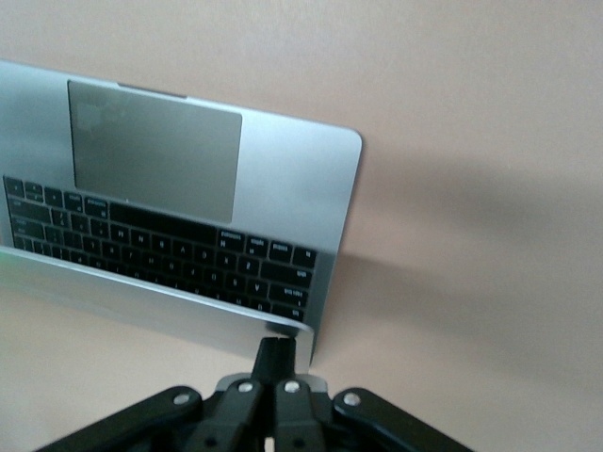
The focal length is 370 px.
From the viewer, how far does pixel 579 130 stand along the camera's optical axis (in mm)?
225

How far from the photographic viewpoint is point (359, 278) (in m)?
0.288

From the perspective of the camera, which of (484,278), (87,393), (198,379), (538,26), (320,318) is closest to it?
(538,26)

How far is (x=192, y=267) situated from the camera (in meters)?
0.304

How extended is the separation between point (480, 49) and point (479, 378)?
25.1cm

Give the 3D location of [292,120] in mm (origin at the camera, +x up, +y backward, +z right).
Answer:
(73, -247, -8)

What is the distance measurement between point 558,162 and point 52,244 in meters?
0.405

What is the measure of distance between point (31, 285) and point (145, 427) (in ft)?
0.530

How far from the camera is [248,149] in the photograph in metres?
0.260

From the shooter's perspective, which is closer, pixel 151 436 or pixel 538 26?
pixel 151 436

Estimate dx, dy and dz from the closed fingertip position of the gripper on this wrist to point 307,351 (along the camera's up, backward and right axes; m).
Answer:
(-0.006, -0.028, 0.013)

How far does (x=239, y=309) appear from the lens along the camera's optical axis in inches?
7.18

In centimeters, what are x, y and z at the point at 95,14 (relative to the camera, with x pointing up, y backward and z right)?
(14.9, -25.2, -14.5)

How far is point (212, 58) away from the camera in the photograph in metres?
0.249

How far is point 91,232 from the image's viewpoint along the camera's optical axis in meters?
0.311

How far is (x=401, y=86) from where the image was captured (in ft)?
0.769

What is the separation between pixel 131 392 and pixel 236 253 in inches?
8.70

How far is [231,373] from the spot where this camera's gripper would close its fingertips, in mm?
209

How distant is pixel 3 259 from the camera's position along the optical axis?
0.663 feet

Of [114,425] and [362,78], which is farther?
[362,78]

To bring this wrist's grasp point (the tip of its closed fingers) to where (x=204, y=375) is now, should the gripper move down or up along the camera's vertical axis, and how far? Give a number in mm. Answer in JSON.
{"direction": "down", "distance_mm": 85}

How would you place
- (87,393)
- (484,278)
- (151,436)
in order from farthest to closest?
(87,393) > (484,278) > (151,436)

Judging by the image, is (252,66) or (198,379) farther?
(198,379)

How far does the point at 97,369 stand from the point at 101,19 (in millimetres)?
330

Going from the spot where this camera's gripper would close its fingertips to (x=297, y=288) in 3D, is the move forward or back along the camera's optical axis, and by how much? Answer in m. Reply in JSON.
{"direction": "forward", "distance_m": 0.130}

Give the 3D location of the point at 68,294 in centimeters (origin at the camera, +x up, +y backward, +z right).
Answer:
(-3.8, -20.4, -13.3)

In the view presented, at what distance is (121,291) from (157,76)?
15.7 centimetres
